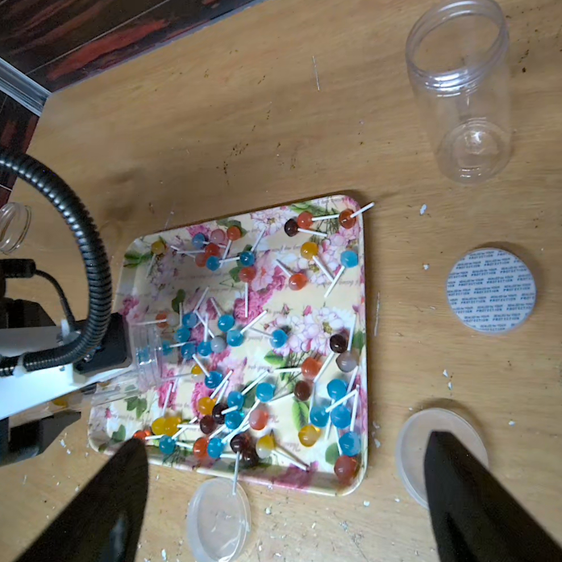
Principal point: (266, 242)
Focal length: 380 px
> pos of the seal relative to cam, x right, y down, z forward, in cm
(14.1, 3.1, 25.3)
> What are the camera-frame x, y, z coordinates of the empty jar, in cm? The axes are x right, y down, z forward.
(10.3, -7.2, 21.6)
